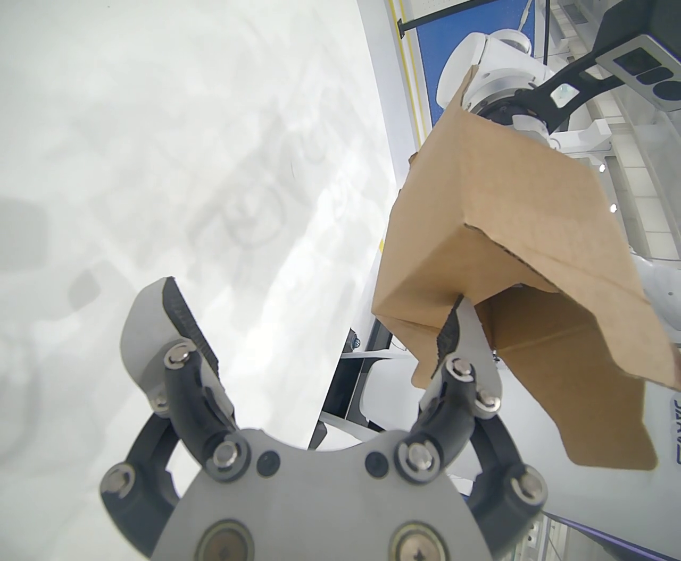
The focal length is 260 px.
(1) How far away does the surface at 495,309 sit from the point where this was shot (cm)? Roughly is fine.
Solution: about 16 cm
(2) What depth would a depth sensor at the camera report for the surface at 534,418 (cm)? Roughly is fine.
Solution: about 38 cm
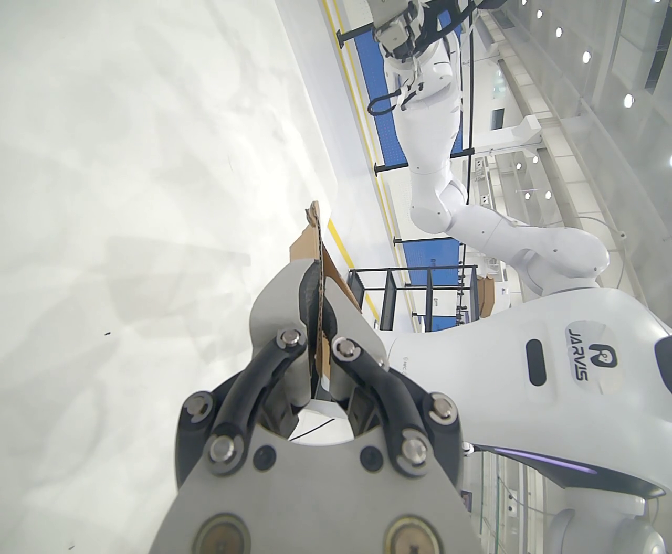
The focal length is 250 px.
(3) How far away does the surface at 472,441 sit from the point where this was shot (cm)? Roughly is fine.
Solution: about 43 cm
(4) What depth would a depth sensor at the camera report for the surface at 60,402 (cm)? Roughly is fine.
Solution: about 18 cm
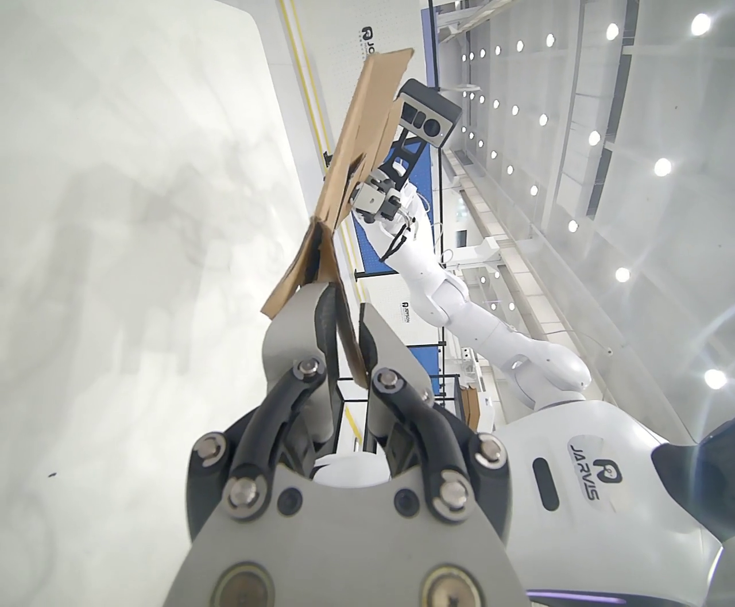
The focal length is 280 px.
(5) How far away does the surface at 212,348 sit from the point where this was shot (cm)? Roughly is fine.
Solution: about 32 cm
(6) What depth would a depth sensor at the camera report for the surface at 531,326 (cm)? Roughly is fine.
Solution: about 493 cm
